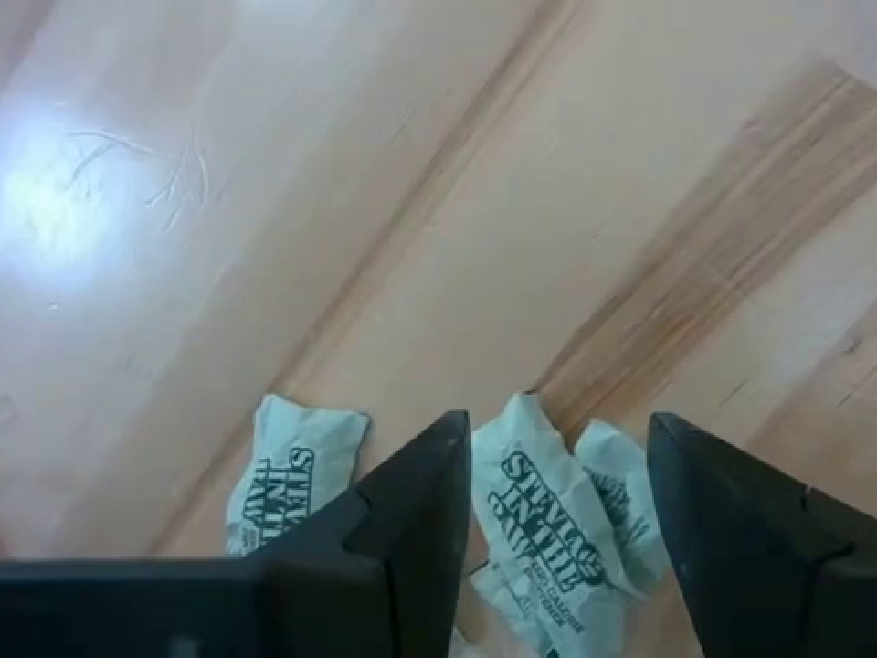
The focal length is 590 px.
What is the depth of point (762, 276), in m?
0.127
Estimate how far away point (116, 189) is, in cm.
17.8
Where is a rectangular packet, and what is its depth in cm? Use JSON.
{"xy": [536, 499], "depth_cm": 13.3}
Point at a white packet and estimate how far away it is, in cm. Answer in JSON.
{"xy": [609, 454], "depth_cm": 13.4}
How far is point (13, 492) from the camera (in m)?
0.188
